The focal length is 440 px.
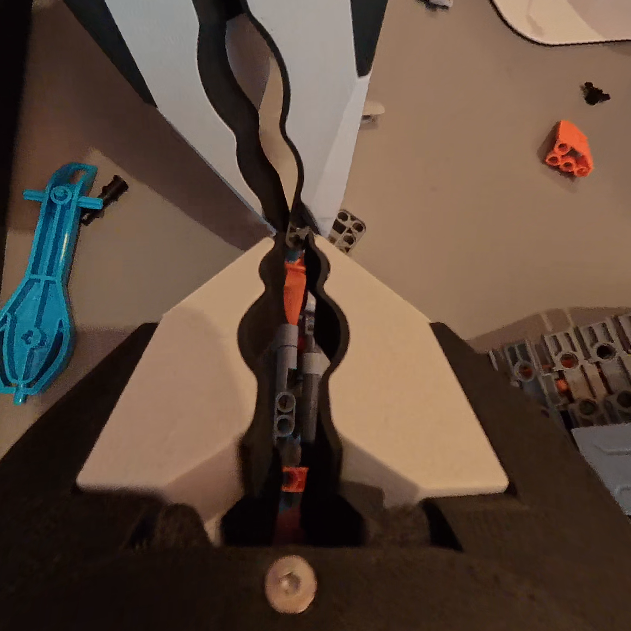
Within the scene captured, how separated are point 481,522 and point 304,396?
10.2cm

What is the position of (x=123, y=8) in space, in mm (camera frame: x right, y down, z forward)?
(-49, -79, 104)

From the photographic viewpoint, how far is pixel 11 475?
0.064m

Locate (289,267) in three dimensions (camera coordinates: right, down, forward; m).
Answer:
(-0.010, -0.019, 0.165)

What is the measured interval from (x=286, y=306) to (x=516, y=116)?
0.649ft

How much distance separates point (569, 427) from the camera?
159 millimetres

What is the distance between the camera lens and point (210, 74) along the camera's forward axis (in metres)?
0.118

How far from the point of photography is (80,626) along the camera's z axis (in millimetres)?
47

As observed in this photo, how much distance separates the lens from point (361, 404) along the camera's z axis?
78 mm

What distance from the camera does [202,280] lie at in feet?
0.587

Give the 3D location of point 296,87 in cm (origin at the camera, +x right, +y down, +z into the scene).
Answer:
(-0.5, -6.1, 11.2)

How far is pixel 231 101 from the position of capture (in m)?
0.126

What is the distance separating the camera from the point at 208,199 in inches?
7.50

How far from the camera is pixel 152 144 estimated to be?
7.53 inches
